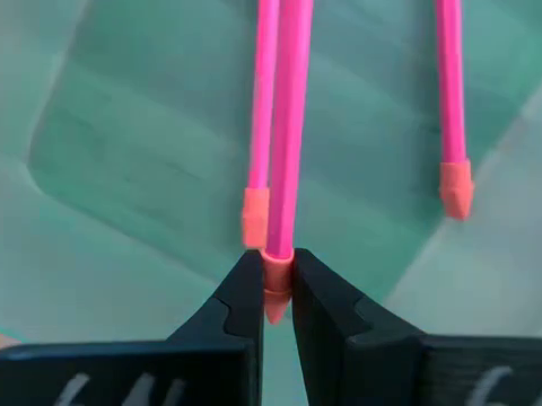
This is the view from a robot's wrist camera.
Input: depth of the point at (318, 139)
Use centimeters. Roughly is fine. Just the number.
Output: 15
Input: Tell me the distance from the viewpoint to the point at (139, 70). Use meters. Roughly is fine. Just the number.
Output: 0.14
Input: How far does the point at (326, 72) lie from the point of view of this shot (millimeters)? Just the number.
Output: 145
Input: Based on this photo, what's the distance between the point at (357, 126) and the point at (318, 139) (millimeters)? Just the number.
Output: 16
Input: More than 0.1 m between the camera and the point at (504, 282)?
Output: yes
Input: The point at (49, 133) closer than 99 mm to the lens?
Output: no
